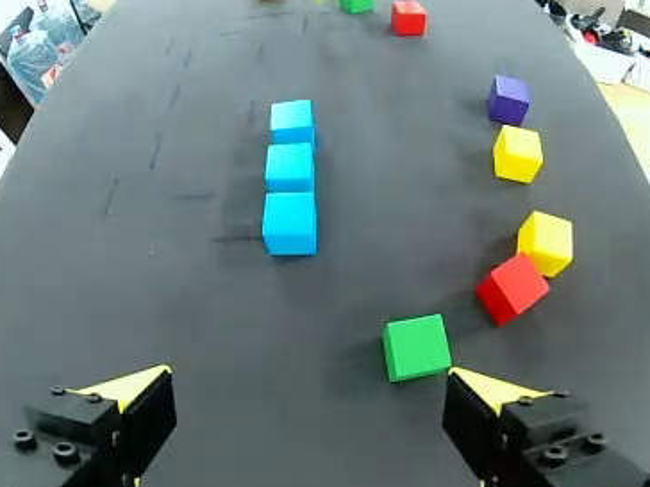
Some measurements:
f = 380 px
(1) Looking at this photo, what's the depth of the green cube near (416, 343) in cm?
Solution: 18.6
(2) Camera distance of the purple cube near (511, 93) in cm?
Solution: 26.5
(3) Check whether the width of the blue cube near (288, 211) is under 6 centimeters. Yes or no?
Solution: Yes.
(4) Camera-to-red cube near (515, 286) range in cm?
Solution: 19.3
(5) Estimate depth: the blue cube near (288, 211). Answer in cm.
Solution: 23.0
